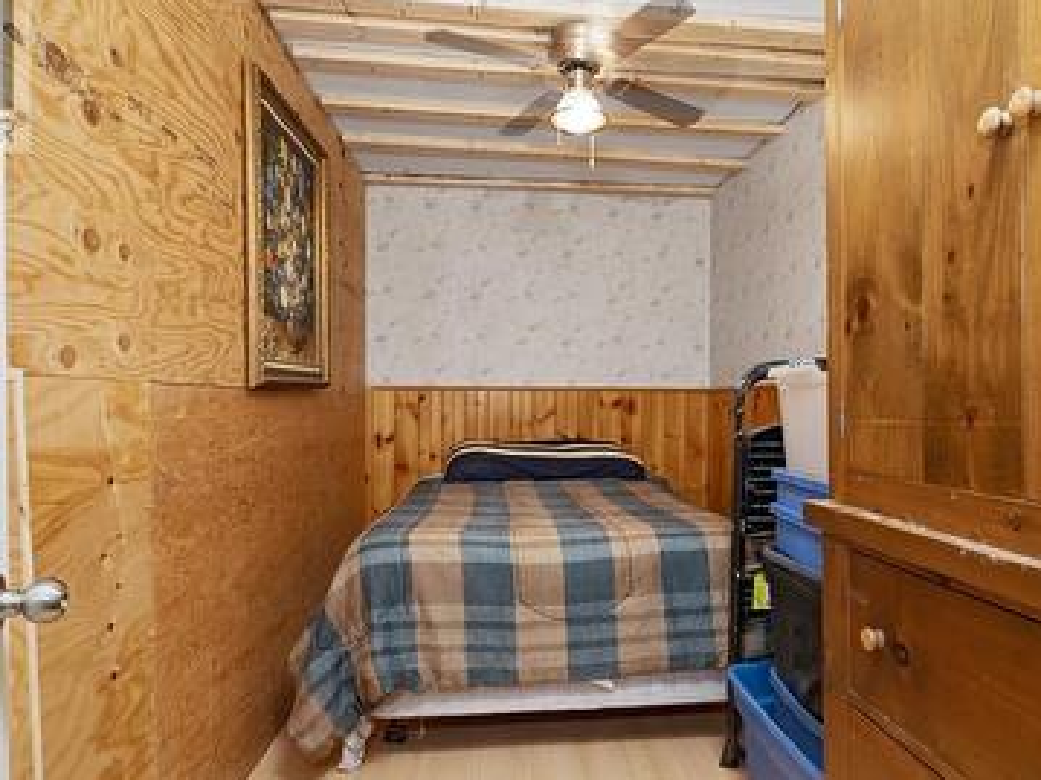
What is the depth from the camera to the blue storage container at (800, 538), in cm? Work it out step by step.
Edge pixels: (803, 503), (805, 571)
Physical span across the view ≈ 16.8 cm
Span in pixels = √((805 - 803)² + (571 - 503)²) = 68 px
Focal length ≈ 740 px
Depth = focal length · physical span / span in pixels = 740 · 16.8 / 68 = 182.8 cm
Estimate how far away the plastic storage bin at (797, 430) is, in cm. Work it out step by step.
Edge pixels: (799, 364), (803, 475)
Physical span across the view ≈ 28.8 cm
Span in pixels = √((803 - 799)² + (475 - 364)²) = 111 px
Depth = focal length · physical span / span in pixels = 740 · 28.8 / 111 = 192.0 cm
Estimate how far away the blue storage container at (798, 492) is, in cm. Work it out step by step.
Edge pixels: (774, 492), (829, 492)
Physical span across the view ≈ 13.7 cm
Span in pixels = 829 - 774 = 55 px
Depth = focal length · physical span / span in pixels = 740 · 13.7 / 55 = 184.3 cm
